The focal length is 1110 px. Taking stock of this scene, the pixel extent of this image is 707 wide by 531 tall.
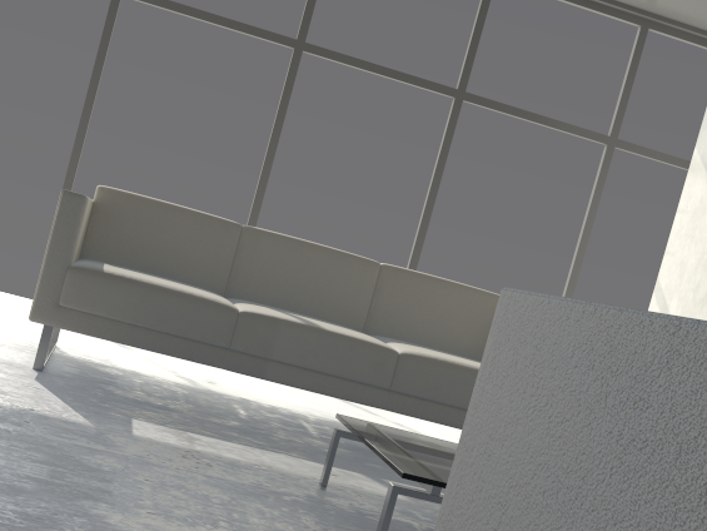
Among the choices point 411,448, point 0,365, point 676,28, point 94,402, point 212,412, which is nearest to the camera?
point 411,448

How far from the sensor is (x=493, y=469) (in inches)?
61.6

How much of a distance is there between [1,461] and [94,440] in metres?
0.48

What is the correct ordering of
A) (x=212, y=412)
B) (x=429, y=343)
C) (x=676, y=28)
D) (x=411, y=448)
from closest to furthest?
(x=411, y=448) < (x=212, y=412) < (x=429, y=343) < (x=676, y=28)

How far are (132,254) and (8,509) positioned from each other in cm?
234

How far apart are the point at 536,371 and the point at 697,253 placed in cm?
404

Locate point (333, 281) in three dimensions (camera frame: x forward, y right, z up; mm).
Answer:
(4335, -79, -62)

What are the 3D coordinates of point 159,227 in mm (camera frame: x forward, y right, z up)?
(4188, -735, 144)

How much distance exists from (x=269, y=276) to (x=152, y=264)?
45cm

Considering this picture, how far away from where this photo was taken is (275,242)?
4286mm

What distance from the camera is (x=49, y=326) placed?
356 cm

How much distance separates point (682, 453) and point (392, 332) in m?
3.29

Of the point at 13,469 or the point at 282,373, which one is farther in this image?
the point at 282,373

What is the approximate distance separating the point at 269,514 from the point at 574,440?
1.21 meters

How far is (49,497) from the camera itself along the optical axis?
2041mm

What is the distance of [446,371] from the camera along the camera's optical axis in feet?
12.5

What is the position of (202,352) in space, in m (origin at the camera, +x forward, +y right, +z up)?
(3.65, -0.50, -0.29)

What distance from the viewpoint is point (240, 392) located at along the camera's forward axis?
14.6 feet

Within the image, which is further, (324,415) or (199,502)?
(324,415)

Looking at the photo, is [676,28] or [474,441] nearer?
[474,441]

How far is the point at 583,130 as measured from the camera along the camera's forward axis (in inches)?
260

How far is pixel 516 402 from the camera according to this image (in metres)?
1.55

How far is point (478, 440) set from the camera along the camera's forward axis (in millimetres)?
1652
